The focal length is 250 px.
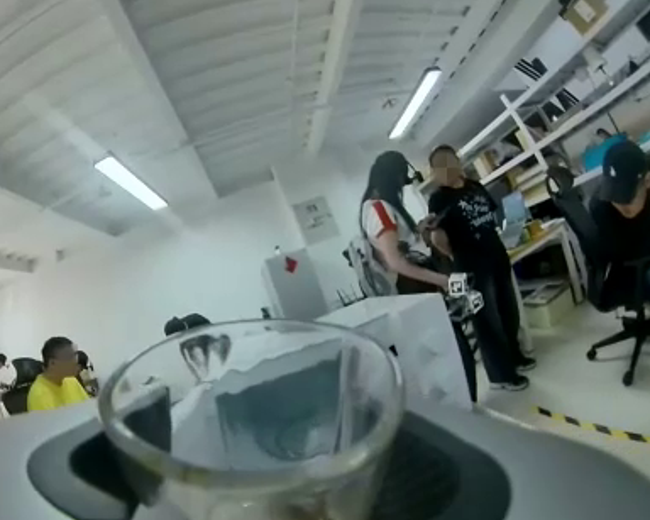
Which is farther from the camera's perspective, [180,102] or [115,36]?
[180,102]

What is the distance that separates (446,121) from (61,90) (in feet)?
14.694

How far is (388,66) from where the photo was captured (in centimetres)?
253.7

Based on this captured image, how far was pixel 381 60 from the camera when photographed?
2.389m

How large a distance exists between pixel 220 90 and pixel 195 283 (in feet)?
7.933

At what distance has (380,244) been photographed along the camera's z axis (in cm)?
123.7

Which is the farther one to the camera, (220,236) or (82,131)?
(220,236)

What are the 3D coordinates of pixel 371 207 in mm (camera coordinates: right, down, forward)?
(234, -257, 1275)

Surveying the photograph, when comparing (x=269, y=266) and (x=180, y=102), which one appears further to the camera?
(x=269, y=266)

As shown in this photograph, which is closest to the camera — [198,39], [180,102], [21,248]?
[198,39]

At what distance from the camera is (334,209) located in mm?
3507

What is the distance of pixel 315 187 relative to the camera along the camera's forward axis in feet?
11.593

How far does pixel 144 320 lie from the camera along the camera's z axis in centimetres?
290.3

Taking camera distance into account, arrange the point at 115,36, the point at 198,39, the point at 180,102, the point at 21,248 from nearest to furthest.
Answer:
1. the point at 115,36
2. the point at 198,39
3. the point at 180,102
4. the point at 21,248

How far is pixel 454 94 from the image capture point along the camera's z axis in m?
3.093

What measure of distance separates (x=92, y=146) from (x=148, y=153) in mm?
588

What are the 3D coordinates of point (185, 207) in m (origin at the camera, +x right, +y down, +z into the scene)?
(-2.019, -0.788, 3.302)

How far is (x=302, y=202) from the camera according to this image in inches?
135.65

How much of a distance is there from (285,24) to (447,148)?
59.59 inches

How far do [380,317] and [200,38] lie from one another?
2.124 metres

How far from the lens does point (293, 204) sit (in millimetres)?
3418

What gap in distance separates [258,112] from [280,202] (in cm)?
138.9

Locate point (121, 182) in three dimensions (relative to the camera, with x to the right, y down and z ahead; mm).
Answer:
(-1781, -717, 1739)
